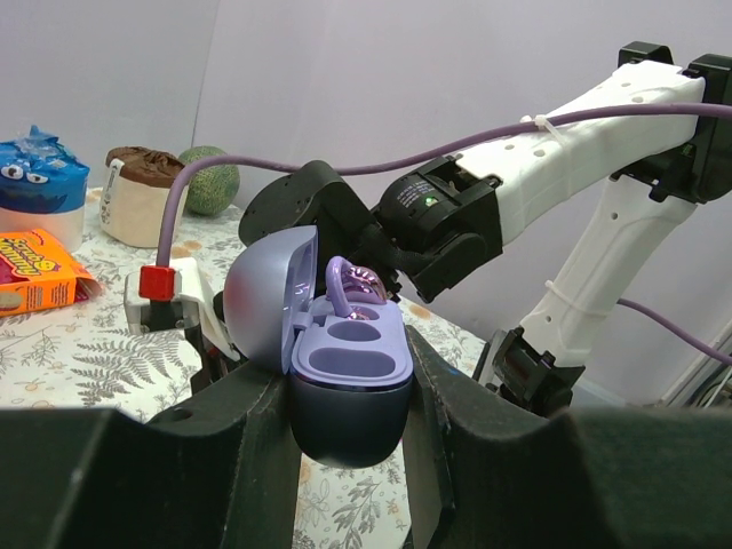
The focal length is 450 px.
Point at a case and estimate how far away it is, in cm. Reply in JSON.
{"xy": [344, 397], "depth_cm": 8.8}
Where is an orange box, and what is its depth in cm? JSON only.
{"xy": [41, 277], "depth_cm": 46.6}
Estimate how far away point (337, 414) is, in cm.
8.9
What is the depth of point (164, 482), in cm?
4.6
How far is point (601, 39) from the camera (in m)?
0.63
